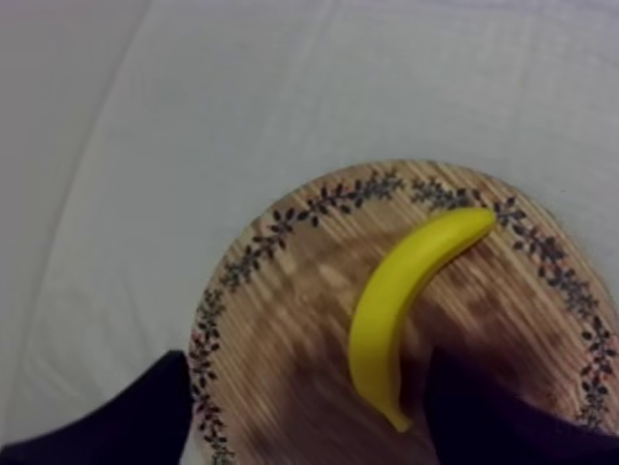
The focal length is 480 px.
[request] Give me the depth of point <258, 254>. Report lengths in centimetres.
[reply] 37.4 cm.
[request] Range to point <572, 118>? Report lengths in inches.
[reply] 12.1 in.
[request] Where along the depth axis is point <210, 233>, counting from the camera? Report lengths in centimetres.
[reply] 40.9 cm.
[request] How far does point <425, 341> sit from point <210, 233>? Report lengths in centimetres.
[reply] 20.3 cm.
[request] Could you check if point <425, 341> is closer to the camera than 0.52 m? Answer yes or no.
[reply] Yes.
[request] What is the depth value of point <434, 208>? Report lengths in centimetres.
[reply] 33.2 cm.
